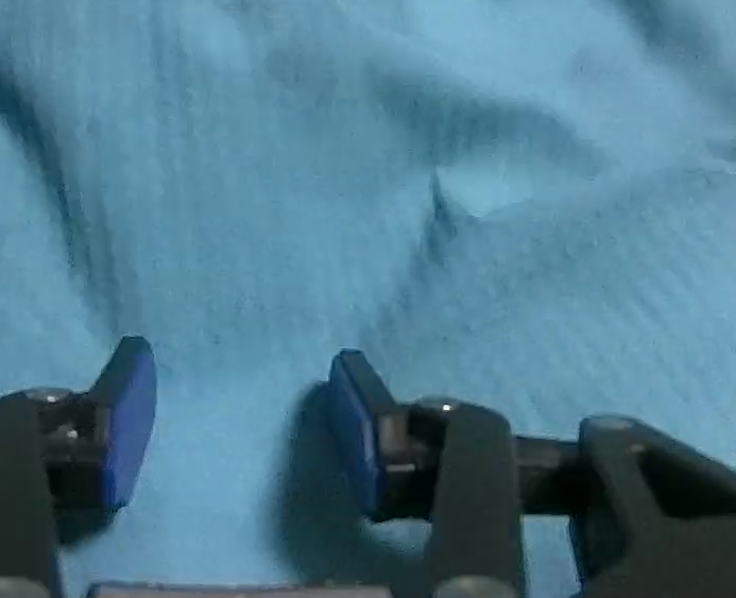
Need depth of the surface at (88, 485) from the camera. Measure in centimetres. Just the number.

10.0

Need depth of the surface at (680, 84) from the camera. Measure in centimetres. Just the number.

28.6

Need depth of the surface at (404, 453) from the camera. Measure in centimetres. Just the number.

11.0

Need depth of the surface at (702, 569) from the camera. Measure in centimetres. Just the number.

6.8

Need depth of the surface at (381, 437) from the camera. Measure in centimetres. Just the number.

11.2

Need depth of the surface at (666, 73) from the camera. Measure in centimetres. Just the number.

28.9

